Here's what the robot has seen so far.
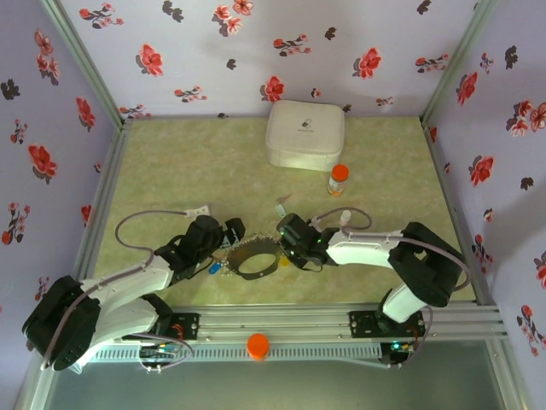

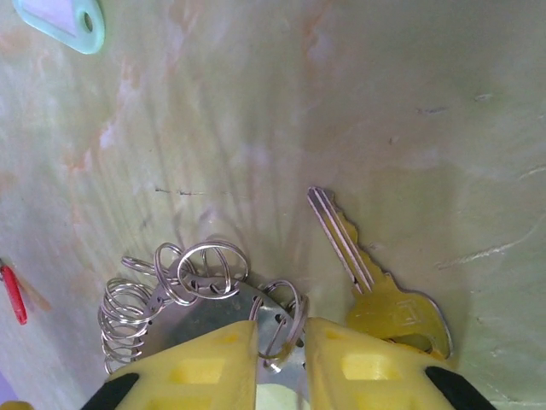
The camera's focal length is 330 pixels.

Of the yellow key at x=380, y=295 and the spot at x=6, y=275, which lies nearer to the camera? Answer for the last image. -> yellow key at x=380, y=295
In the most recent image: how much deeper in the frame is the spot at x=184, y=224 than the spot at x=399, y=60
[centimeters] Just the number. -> 5.5
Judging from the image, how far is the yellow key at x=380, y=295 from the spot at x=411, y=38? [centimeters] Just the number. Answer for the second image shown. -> 5.9
